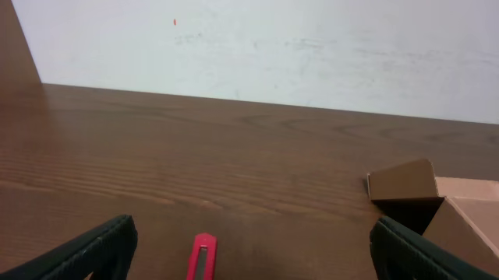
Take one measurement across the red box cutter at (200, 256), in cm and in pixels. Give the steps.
True span ≈ 2.4 cm
Opposite edges: (191, 255), (214, 259)
Span in pixels = sqrt((214 - 191)^2 + (259 - 255)^2) = 23 px
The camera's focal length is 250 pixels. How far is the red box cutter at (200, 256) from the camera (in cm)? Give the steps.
Depth = focal length * true span / span in pixels = 250 * 2.4 / 23 = 26.1 cm
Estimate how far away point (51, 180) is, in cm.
34.3
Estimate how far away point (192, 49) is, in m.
0.551
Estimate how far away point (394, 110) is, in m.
0.588
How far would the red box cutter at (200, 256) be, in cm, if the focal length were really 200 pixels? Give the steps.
Depth = focal length * true span / span in pixels = 200 * 2.4 / 23 = 20.9 cm
